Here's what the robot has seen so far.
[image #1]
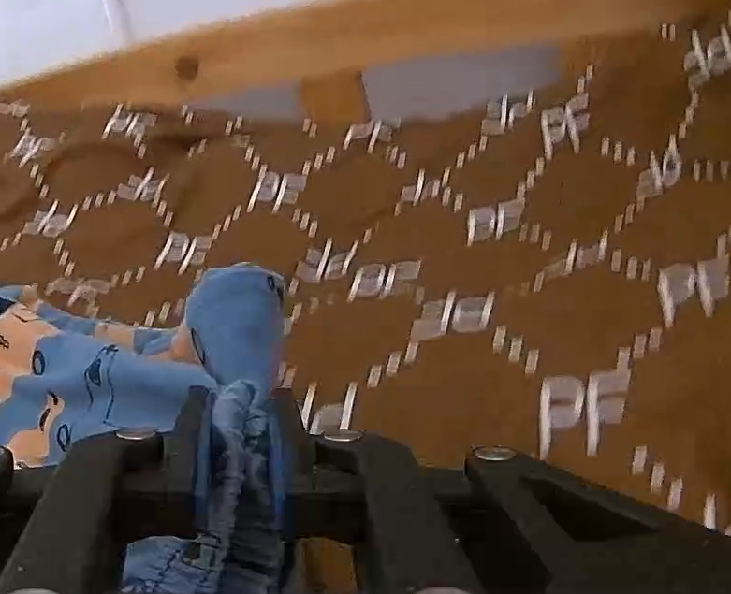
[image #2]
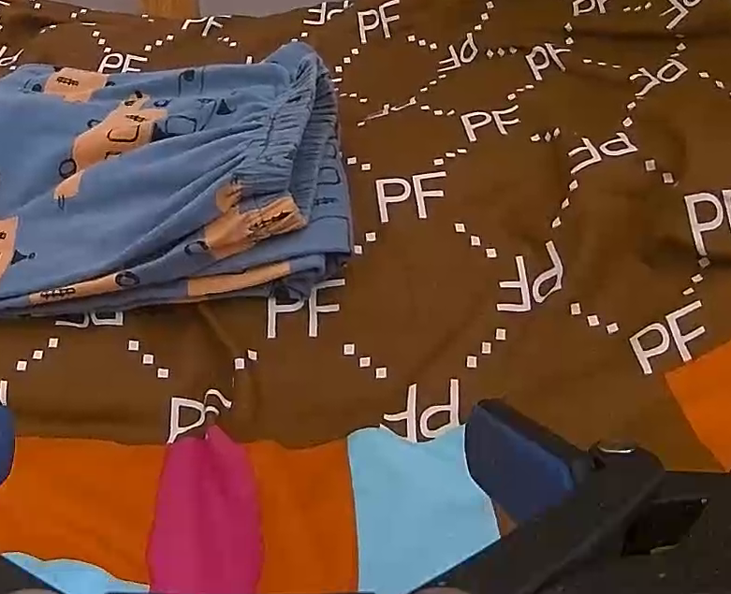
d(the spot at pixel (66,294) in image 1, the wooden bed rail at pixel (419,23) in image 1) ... 0.295m.
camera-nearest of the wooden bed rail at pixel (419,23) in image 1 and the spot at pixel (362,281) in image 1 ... The spot at pixel (362,281) in image 1.
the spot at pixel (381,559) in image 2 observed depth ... 0.200m.
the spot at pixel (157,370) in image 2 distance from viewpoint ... 0.280m.
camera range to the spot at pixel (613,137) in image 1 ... 0.368m.
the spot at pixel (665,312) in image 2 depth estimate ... 0.264m.
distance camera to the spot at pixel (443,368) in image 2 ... 0.275m.
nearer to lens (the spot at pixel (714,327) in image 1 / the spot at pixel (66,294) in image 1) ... The spot at pixel (714,327) in image 1.
